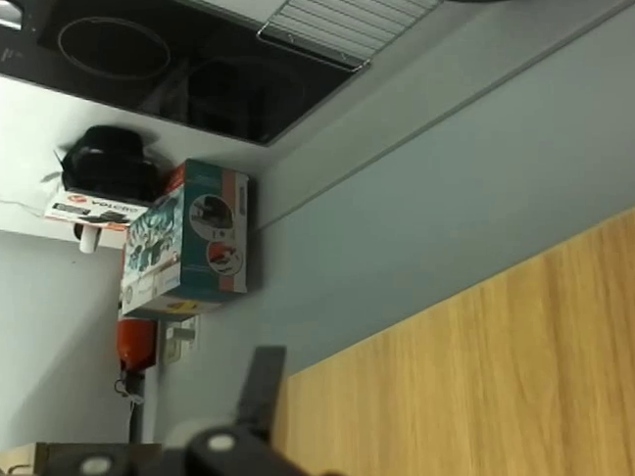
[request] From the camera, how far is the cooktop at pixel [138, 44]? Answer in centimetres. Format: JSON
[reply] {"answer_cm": 99.5}
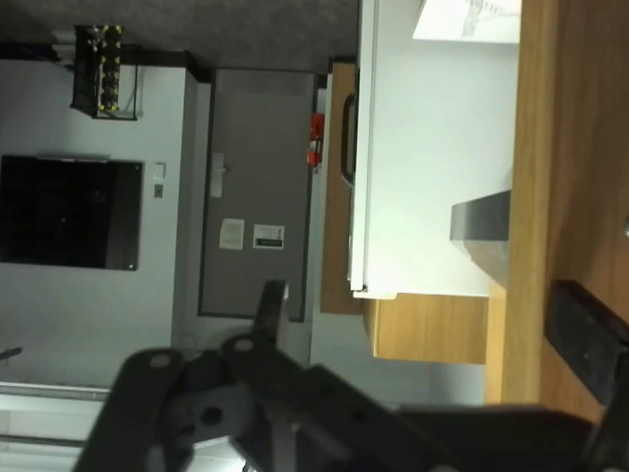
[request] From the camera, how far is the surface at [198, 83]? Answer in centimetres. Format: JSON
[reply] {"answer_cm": 451.8}
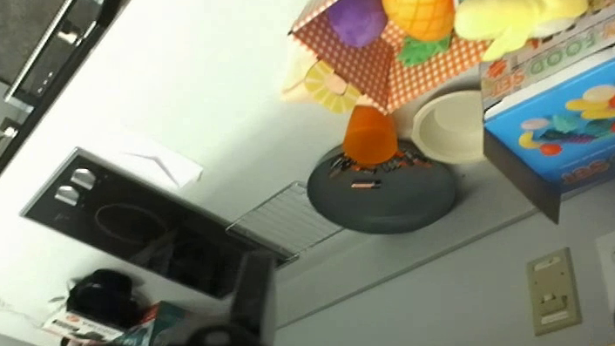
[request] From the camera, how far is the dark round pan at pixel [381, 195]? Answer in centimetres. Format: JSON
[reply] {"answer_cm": 113.5}
